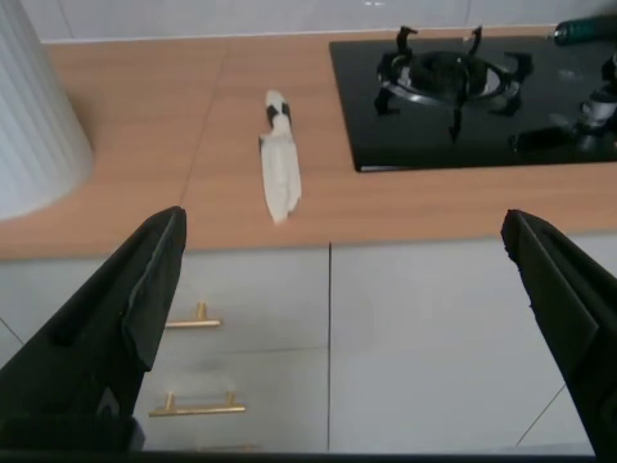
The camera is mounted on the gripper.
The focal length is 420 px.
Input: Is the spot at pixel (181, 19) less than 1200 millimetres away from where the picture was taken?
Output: Yes
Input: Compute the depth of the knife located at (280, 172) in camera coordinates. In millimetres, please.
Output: 429 millimetres
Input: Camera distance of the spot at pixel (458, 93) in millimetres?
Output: 547 millimetres
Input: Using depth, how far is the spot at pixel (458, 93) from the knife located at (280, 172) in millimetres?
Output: 284 millimetres
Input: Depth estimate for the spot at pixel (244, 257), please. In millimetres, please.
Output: 431 millimetres
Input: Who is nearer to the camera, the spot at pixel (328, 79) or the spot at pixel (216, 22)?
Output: The spot at pixel (328, 79)
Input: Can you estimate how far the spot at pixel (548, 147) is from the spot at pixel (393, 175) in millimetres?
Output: 192 millimetres
